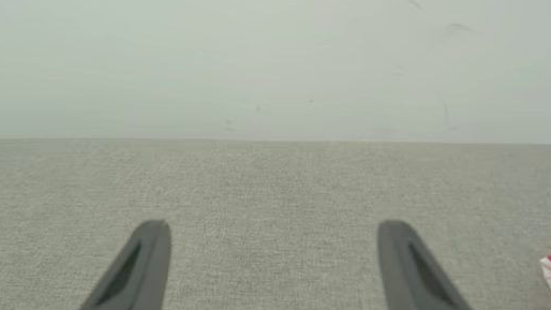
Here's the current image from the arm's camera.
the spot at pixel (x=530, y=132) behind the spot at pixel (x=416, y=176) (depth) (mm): 225
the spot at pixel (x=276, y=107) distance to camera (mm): 678
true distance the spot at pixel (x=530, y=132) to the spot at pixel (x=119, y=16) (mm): 526
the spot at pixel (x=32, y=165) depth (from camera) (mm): 474
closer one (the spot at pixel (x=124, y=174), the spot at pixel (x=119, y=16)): spot at pixel (x=124, y=174)
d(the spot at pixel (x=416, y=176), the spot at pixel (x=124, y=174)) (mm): 248
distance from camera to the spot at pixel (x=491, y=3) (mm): 604
